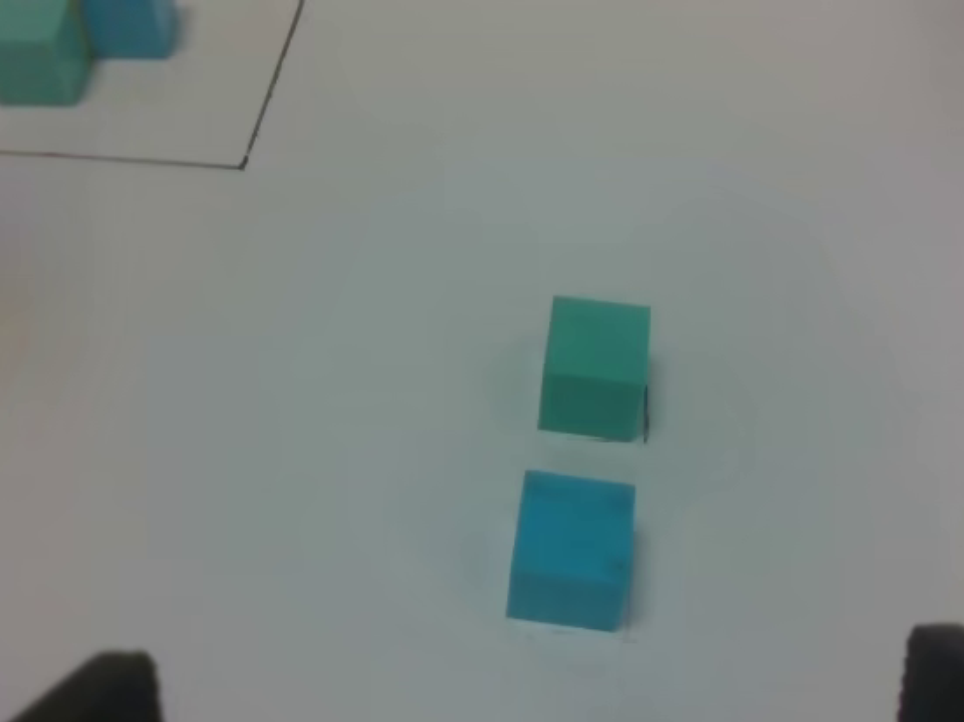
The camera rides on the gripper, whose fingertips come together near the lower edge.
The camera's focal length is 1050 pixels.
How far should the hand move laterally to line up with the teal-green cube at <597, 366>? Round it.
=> 4 cm to the right
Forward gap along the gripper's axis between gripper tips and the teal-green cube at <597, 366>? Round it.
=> Roughly 28 cm
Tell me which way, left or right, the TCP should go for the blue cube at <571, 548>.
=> Right
